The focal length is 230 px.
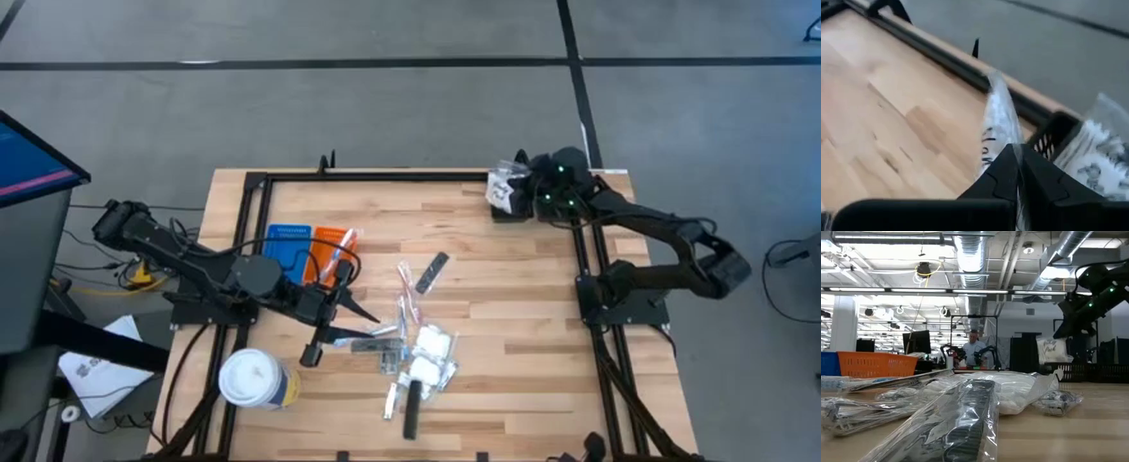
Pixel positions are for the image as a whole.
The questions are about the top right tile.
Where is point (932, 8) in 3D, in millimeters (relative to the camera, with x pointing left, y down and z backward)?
(443, -1129, -2449)

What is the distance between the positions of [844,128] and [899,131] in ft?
0.307

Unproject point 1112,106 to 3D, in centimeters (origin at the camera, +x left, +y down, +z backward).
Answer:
(-10.6, -0.7, -16.7)

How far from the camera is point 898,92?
37.3 centimetres

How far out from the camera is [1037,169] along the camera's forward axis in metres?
0.076

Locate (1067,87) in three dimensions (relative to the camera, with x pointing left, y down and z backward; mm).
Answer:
(-572, -175, -1375)

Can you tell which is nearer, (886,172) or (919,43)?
(886,172)

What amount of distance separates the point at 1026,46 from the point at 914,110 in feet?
5.053

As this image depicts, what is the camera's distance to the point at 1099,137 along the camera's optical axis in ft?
0.548

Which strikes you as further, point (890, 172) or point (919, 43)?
point (919, 43)

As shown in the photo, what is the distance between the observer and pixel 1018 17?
196.5 centimetres

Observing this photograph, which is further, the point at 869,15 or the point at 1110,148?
the point at 869,15

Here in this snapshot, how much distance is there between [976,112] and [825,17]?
540mm

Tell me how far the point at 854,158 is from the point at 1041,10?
2.041 meters

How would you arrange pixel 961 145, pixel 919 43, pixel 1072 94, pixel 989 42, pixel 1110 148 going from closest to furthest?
1. pixel 1110 148
2. pixel 961 145
3. pixel 919 43
4. pixel 1072 94
5. pixel 989 42

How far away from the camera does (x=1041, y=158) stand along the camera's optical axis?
8.5cm

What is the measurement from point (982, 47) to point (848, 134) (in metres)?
1.612

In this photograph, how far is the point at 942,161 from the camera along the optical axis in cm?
27.6

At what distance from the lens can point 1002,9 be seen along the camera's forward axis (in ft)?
6.919

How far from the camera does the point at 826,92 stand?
1.374 feet

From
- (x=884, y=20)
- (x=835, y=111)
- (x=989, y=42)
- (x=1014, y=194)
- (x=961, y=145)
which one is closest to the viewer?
(x=1014, y=194)

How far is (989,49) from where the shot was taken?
1792 mm

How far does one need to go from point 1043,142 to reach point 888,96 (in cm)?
26.7
